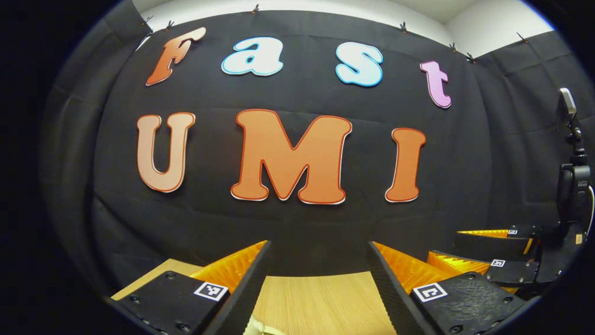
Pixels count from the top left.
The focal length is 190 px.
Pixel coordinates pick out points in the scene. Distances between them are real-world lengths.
(1) distance the spot at pixel (306, 285) and the spot at pixel (278, 202)
Solution: Roughly 395 mm.
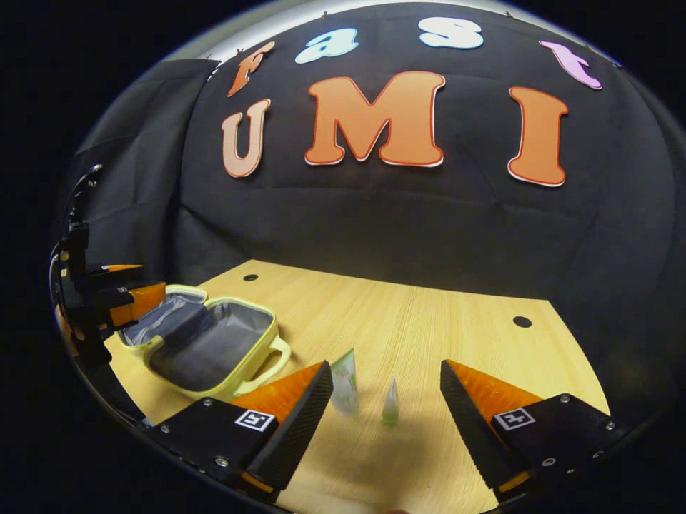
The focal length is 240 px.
(2) distance the open suitcase located at (210, 343) and the spot at pixel (360, 111)
Solution: Roughly 685 mm.
